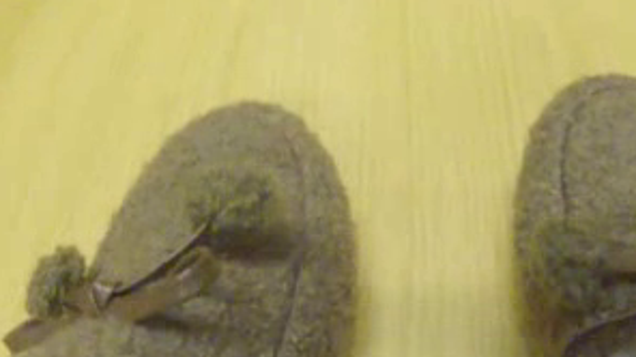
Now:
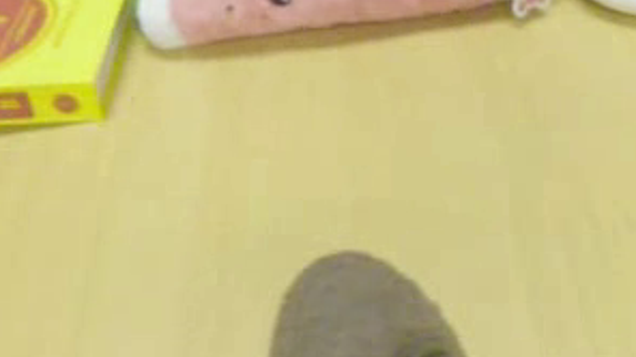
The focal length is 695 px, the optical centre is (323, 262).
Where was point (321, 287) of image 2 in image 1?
[600, 109]
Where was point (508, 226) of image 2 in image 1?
out of view
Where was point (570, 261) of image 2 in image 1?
out of view
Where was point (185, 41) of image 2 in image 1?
out of view
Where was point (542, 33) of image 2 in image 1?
out of view
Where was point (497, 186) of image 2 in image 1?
out of view
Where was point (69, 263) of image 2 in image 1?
[198, 103]
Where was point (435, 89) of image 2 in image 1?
out of view
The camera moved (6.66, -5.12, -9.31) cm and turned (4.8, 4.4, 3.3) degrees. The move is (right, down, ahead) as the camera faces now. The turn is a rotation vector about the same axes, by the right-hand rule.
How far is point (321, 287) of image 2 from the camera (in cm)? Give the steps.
Same point in image 1: (600, 109)
Lens distortion: too large to triangulate
Depth by eye ~ 29.6 cm
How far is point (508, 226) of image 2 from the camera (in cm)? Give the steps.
Same point in image 1: out of view, so can't triangulate
Depth by eye ~ 36.5 cm
